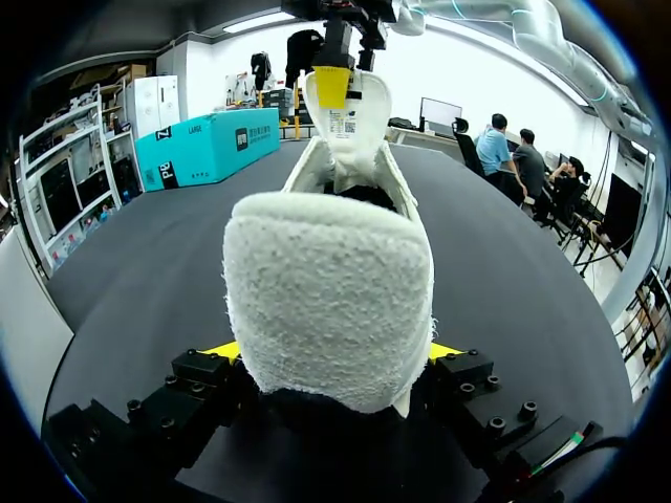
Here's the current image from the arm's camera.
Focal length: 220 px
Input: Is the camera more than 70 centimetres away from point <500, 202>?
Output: no
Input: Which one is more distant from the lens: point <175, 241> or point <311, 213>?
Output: point <175, 241>
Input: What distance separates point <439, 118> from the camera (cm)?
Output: 236.3 centimetres
